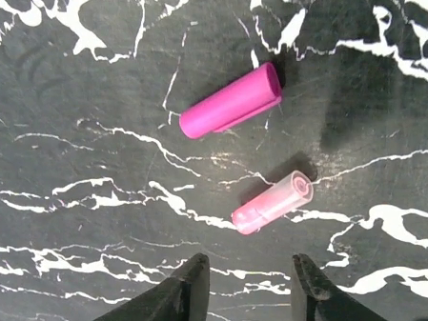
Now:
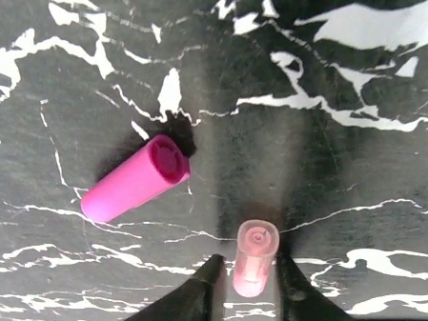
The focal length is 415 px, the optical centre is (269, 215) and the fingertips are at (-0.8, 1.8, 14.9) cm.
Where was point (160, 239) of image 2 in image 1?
[216, 179]
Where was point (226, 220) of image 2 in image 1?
[283, 161]
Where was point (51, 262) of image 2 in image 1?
[97, 202]
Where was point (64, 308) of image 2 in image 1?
[71, 271]
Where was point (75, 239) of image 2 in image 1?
[137, 173]
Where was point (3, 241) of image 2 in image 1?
[65, 170]
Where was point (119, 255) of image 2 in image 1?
[168, 197]
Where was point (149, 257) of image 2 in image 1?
[195, 202]
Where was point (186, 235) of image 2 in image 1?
[241, 176]
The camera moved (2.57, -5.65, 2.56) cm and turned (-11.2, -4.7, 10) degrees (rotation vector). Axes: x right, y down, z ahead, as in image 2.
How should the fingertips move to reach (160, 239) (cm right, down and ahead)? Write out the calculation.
Match in image 1: (216, 179)
Lens distortion: small
With the camera's turn undone = (216, 179) rotated by (11.2, 4.7, -10) degrees = (236, 103)
Parallax in y = 103 - 239 = -136 px
Pixels from centre = 103 - 215 = -112 px
Depth = (focal length × move down - pixels from centre × move ahead) / parallax = (415 × (-5.65) - (-112) × 2.56) / (-136) = (-2344.75 - (-286.72)) / (-136) = -2058.03 / (-136) = 15.1 cm
Right of the camera = (x - centre x) × depth / focal length = (160 - 269) × 15.1 / 415 = -4.0 cm
Down from the camera = (y - centre y) × depth / focal length = (239 - 215) × 15.1 / 415 = 0.9 cm
Offset = (right, down, depth) - fingertips = (-4.0, 0.9, 15.1) - (-0.8, 1.8, 14.9) = (-3.2, -0.9, 0.2) cm
Between the fingers? maybe
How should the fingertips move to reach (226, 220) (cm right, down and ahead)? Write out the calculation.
Match in image 1: (283, 161)
Lens distortion: small
With the camera's turn undone = (283, 161) rotated by (11.2, 4.7, -10) degrees = (301, 70)
Parallax in y = 70 - 220 = -150 px
Pixels from centre = 70 - 215 = -145 px
Depth = (focal length × move down - pixels from centre × move ahead) / parallax = (415 × (-5.65) - (-145) × 2.56) / (-150) = (-2344.75 - (-371.2)) / (-150) = -1973.55 / (-150) = 13.2 cm
Right of the camera = (x - centre x) × depth / focal length = (226 - 269) × 13.2 / 415 = -1.4 cm
Down from the camera = (y - centre y) × depth / focal length = (220 - 215) × 13.2 / 415 = 0.2 cm
Offset = (right, down, depth) - fingertips = (-1.4, 0.2, 13.2) - (-0.8, 1.8, 14.9) = (-0.6, -1.6, -1.7) cm
Between the fingers? no
